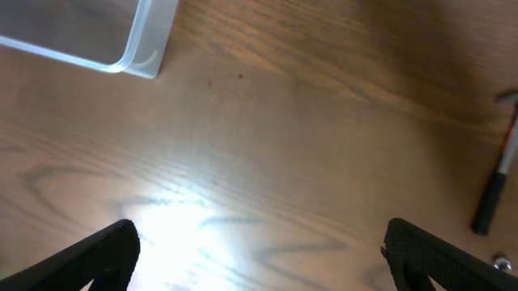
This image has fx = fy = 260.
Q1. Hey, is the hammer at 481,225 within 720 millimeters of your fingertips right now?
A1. yes

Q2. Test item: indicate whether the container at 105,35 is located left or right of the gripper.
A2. left

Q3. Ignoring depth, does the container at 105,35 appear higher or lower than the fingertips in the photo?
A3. higher

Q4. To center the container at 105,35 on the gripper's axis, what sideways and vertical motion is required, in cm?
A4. left 18.4 centimeters, up 6.0 centimeters

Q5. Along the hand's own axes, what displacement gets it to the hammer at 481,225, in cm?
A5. right 27.8 centimeters, down 15.5 centimeters, forward 18.3 centimeters

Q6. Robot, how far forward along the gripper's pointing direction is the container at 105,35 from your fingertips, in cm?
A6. 26.7 centimeters

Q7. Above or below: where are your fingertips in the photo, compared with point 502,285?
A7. above

